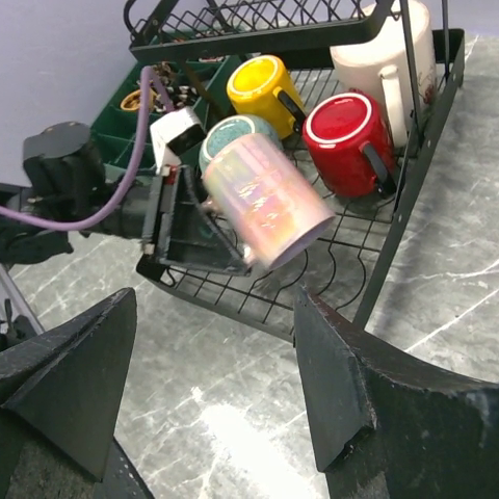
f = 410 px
Comparing the rack at x=345, y=265 with the yellow mug at x=259, y=87, which one lies farther from the fingertips of the gripper?
Options: the rack | the yellow mug
the yellow mug

gripper needs to line up with the small teal mug at x=238, y=125. which way should it move sideways, left or right?
Options: left | right
right

If someone slid the small teal mug at x=238, y=125 over to the rack at x=345, y=265, would it travel up or down in the frame?
Options: down | up
down

